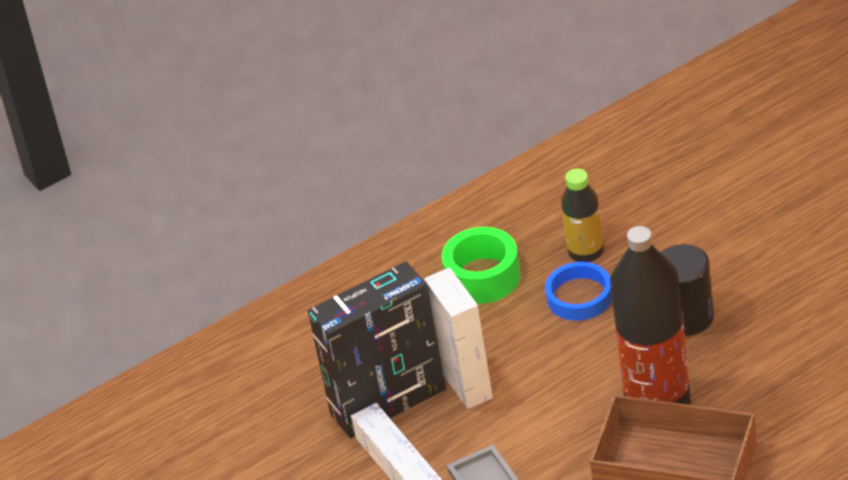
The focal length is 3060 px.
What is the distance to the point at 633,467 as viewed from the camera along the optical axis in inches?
154.53

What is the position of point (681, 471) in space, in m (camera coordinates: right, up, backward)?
(0.335, -0.301, -3.978)

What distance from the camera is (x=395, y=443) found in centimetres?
402.2

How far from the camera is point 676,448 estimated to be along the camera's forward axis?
400.9cm

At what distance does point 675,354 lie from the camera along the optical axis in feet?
13.02

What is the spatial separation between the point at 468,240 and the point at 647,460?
1.548 feet

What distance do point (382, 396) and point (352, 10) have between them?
194.2 cm

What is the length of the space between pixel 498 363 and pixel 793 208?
1.620 ft

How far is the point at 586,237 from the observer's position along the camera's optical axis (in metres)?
4.26

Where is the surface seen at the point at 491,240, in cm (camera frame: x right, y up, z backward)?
(9.5, -0.1, -429.4)

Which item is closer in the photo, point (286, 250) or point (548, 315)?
point (548, 315)

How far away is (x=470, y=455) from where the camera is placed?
403.5 cm

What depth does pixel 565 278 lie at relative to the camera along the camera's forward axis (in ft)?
13.99

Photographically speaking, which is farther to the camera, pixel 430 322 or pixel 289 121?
pixel 289 121

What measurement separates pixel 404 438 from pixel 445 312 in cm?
17.5

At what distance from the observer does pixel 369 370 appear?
4.04m
